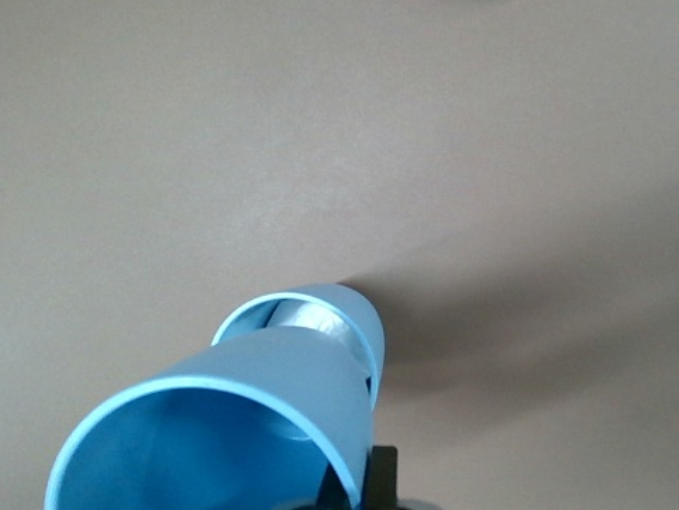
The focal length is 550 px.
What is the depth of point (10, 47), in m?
0.346
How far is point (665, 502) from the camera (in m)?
0.346
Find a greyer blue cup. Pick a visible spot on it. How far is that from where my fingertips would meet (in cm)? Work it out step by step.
Where the fingertips would meet: pixel (367, 479), depth ≈ 16.4 cm
Greyer blue cup: pixel (235, 433), depth ≈ 21.0 cm
Forward = object depth − fingertip depth = 21.0 − 16.4 = 4.6 cm
Right of the fingertips ≈ -5.4 cm
Down from the fingertips ≈ -0.1 cm
Distance = √(forward² + right² + down²) = √(4.6² + (-5.4)² + (-0.1)²) = 7.1 cm
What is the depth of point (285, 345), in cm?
16.1
